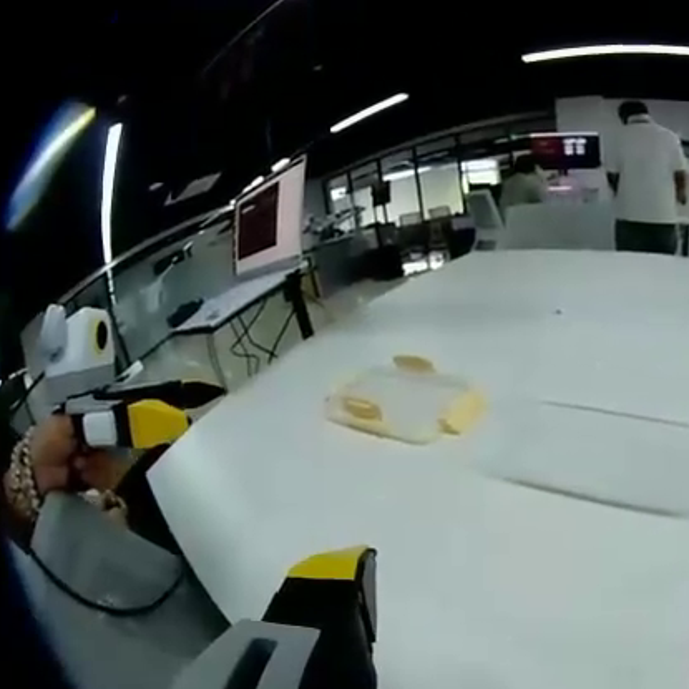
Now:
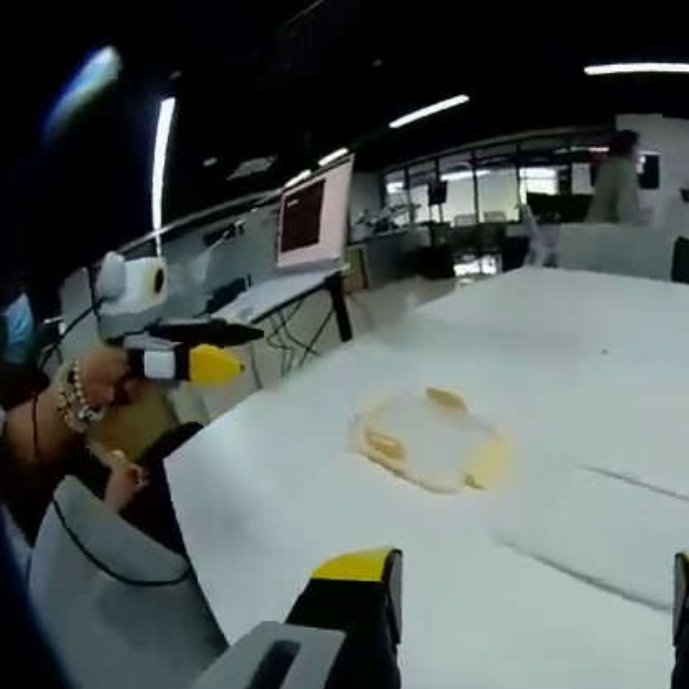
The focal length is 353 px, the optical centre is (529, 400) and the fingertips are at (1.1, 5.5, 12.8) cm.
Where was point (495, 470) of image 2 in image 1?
[469, 416]
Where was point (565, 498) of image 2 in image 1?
[538, 431]
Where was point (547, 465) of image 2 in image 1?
[517, 407]
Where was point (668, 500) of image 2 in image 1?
[636, 423]
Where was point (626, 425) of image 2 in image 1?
[588, 368]
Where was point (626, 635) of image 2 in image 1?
[620, 540]
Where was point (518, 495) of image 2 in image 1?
[494, 434]
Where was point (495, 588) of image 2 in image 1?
[484, 515]
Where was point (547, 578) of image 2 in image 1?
[533, 499]
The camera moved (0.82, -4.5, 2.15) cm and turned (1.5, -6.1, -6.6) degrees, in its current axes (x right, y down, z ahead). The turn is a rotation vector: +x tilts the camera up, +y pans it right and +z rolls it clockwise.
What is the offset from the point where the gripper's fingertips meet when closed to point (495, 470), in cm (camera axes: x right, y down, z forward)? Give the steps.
Match in image 1: (469, 416)
Lens distortion: small
Corrected for the turn = (469, 416) rotated by (-1.5, 6.1, 6.6) degrees = (505, 420)
Shift in y = 420 - 470 = -50 px
Pixels from centre = 420 - 400 = 20 px
Depth = (focal length · move down - pixels from centre · move ahead) / shift = (353 · (-4.5) - 20 · 2.15) / (-50) = (-1588.5 - 43) / (-50) = -1631.5 / (-50) = 32.6 cm
Right of the camera = (x - centre x) · depth / focal length = (495 - 529) · 32.6 / 353 = -3.1 cm
Down from the camera = (y - centre y) · depth / focal length = (470 - 400) · 32.6 / 353 = 6.5 cm
Offset = (right, down, depth) - fingertips = (-3.1, 6.5, 32.6) - (1.1, 5.5, 12.8) = (-4.2, 1.0, 19.8) cm
If I closed now, would that point be between the fingertips? no
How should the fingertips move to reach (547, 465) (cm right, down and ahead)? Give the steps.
Match in image 1: (517, 407)
Lens distortion: small
Corrected for the turn = (517, 407) rotated by (-1.5, 6.1, 6.6) degrees = (553, 417)
Shift in y = 417 - 465 = -48 px
Pixels from centre = 417 - 400 = 17 px
Depth = (focal length · move down - pixels from centre · move ahead) / shift = (353 · (-4.5) - 17 · 2.15) / (-48) = (-1588.5 - 36.55) / (-48) = -1625.05 / (-48) = 33.9 cm
Right of the camera = (x - centre x) · depth / focal length = (547 - 529) · 33.9 / 353 = 1.7 cm
Down from the camera = (y - centre y) · depth / focal length = (465 - 400) · 33.9 / 353 = 6.2 cm
Offset = (right, down, depth) - fingertips = (1.7, 6.2, 33.9) - (1.1, 5.5, 12.8) = (0.6, 0.7, 21.1) cm
If I closed now, would that point be between the fingertips? no
